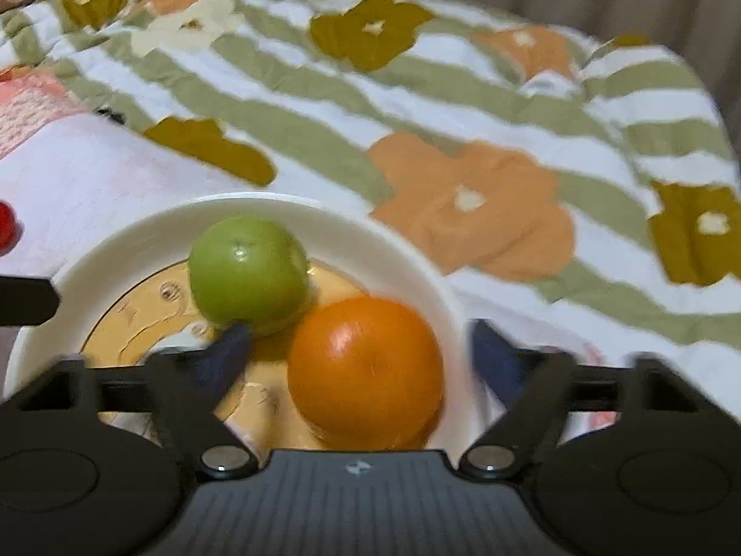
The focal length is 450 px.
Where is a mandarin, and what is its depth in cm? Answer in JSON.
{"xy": [365, 373], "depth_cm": 12.5}
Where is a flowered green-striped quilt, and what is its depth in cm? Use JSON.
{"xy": [563, 171], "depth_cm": 56.1}
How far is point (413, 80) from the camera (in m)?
0.697
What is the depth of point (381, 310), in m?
0.138
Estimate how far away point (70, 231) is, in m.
0.246
